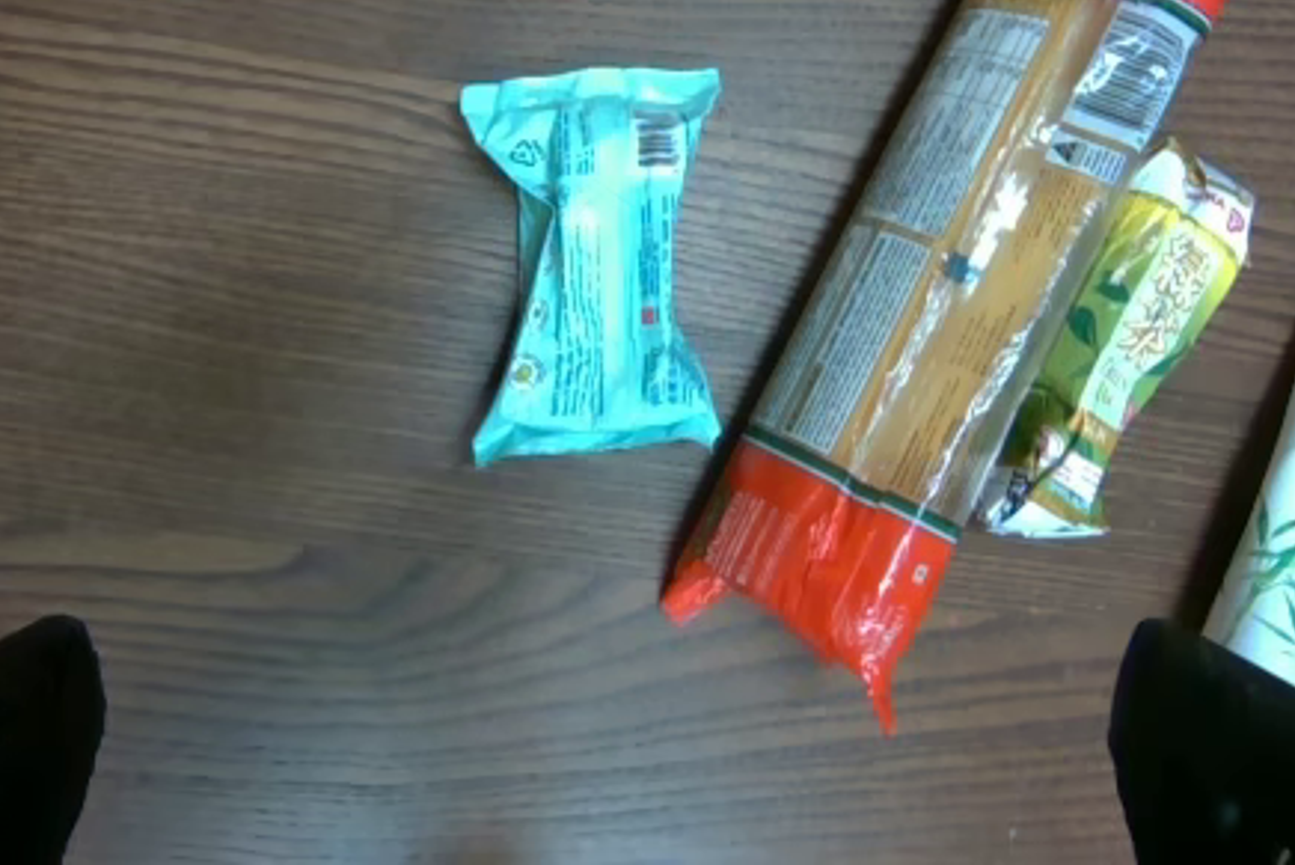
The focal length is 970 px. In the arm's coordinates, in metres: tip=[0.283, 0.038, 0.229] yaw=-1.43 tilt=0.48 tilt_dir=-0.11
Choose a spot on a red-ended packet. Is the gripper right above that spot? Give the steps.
Red-ended packet: at (856, 474)
Where the gripper would land: (500, 442)
Gap right in the picture ≈ 0.109 m
Gap up in the picture ≈ -0.008 m
Picture right, in the arm's axes = (cos(yaw), sin(yaw)) = (cos(-1.43), sin(-1.43)) = (0.140, -0.990)
Picture up, in the arm's axes = (-sin(yaw), cos(yaw)) = (0.990, 0.140)
Move = gap right × picture right + gap up × picture up = 0.109 × (0.140, -0.990) + (-0.008) × (0.990, 0.140) = (0.007, -0.109) m
Target = tip + move = (0.283, 0.038) + (0.007, -0.109) = (0.290, -0.071) m
Distance to move = √(0.007² + (-0.109)²) = 0.109 m
Lined up (within 0.02 m)? 0.109 ≥ 0.02, so no
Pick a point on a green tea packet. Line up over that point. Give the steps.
Green tea packet: at (1171, 257)
Where the gripper would land: (500, 442)
Gap right in the picture ≈ 0.216 m
Gap up in the picture ≈ 0.061 m
Picture right, in the arm's axes = (cos(yaw), sin(yaw)) = (cos(-1.43), sin(-1.43)) = (0.140, -0.990)
Picture up, in the arm's axes = (-sin(yaw), cos(yaw)) = (0.990, 0.140)
Move = gap right × picture right + gap up × picture up = 0.216 × (0.140, -0.990) + 0.061 × (0.990, 0.140) = (0.091, -0.205) m
Target = tip + move = (0.283, 0.038) + (0.091, -0.205) = (0.374, -0.167) m
Distance to move = √(0.091² + (-0.205)²) = 0.224 m
Lined up already (within 0.02 m)? 0.224 ≥ 0.02, so no
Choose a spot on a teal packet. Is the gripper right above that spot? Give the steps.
Teal packet: at (592, 132)
Where the gripper would land: (500, 442)
Gap right in the picture ≈ 0.027 m
Gap up in the picture ≈ 0.097 m
Picture right, in the arm's axes = (cos(yaw), sin(yaw)) = (cos(-1.43), sin(-1.43)) = (0.140, -0.990)
Picture up, in the arm's axes = (-sin(yaw), cos(yaw)) = (0.990, 0.140)
Move = gap right × picture right + gap up × picture up = 0.027 × (0.140, -0.990) + 0.097 × (0.990, 0.140) = (0.100, -0.013) m
Target = tip + move = (0.283, 0.038) + (0.100, -0.013) = (0.383, 0.025) m
Distance to move = √(0.100² + (-0.013)²) = 0.101 m
Lined up (within 0.02 m)? 0.101 ≥ 0.02, so no
